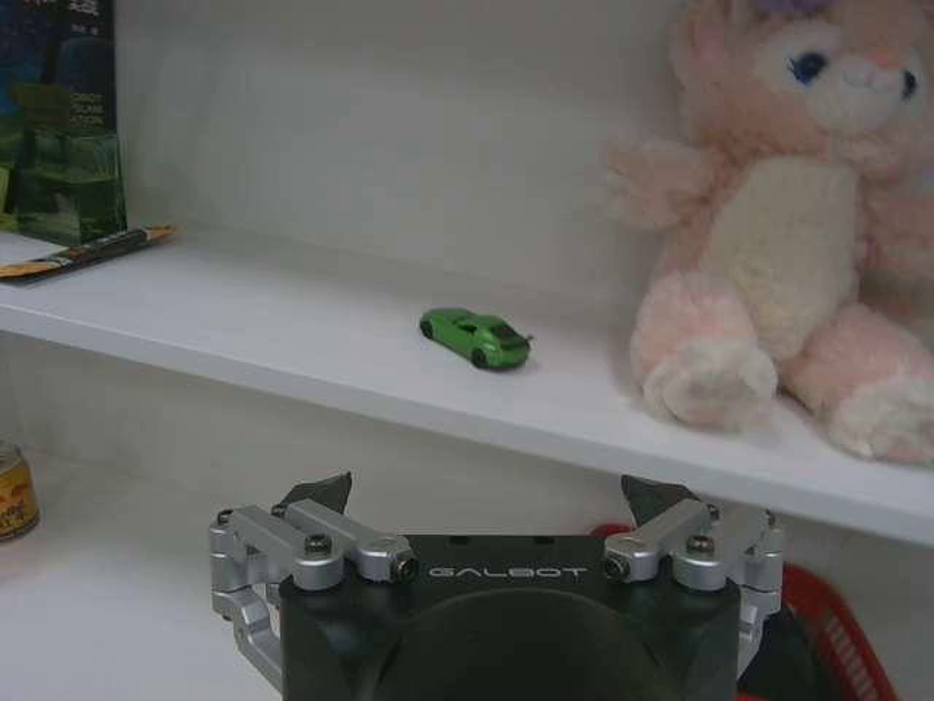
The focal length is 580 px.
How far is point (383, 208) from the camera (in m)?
0.566
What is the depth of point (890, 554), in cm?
54.7
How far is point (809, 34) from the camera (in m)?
0.342
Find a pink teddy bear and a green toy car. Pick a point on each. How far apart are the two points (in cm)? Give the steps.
Pink teddy bear: pixel (772, 250), depth ≈ 36.1 cm
Green toy car: pixel (477, 335), depth ≈ 37.9 cm
Difference in the image plane ≈ 19.3 cm
Depth difference = 37.9 - 36.1 = 1.8 cm
Distance = √(difference in the image plane² + depth difference²) = √(19.3² + 1.8²) = 19.4 cm
